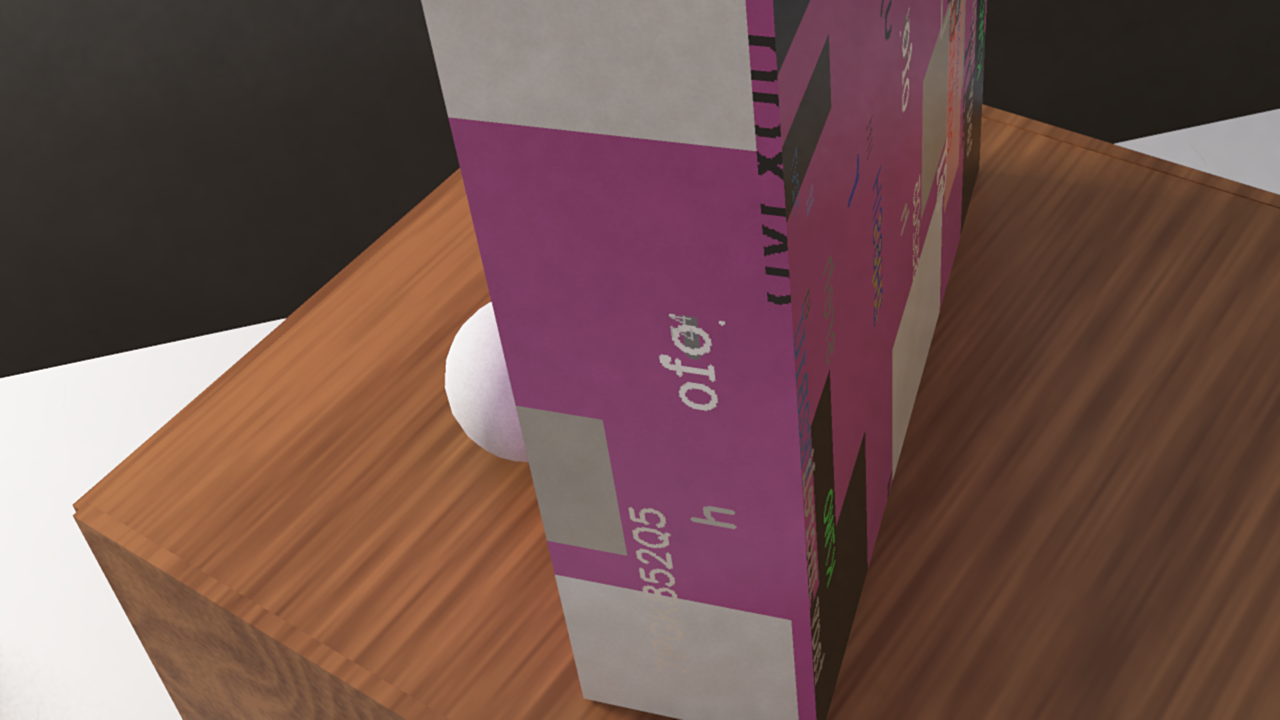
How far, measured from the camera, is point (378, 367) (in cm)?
46.0

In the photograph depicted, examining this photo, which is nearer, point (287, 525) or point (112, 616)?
point (287, 525)

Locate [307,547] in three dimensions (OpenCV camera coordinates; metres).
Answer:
(-0.083, 0.047, 0.417)

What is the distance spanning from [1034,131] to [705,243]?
26.7 cm

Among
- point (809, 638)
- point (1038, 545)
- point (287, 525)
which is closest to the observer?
point (809, 638)

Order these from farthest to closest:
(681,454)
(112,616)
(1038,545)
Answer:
1. (112,616)
2. (1038,545)
3. (681,454)

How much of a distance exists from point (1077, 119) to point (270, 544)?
92.1cm

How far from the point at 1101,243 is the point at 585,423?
0.22 metres

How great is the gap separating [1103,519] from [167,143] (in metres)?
0.82

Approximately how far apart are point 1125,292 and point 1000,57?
74.6 cm

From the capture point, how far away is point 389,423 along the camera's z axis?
444 millimetres

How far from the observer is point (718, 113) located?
9.62 inches

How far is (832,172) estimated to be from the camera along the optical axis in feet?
0.93

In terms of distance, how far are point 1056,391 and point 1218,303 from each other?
0.06m

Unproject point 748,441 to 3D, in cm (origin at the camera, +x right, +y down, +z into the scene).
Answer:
(1.9, 1.4, 29.4)

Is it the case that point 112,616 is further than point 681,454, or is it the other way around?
point 112,616

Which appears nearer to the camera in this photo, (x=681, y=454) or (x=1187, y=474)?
(x=681, y=454)

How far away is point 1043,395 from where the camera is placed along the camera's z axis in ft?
1.40

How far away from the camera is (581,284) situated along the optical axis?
0.916 feet

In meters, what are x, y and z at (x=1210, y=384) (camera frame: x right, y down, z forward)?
(0.145, 0.006, 0.423)

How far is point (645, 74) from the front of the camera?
0.24 meters

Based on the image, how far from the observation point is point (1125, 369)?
0.43m

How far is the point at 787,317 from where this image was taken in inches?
10.62
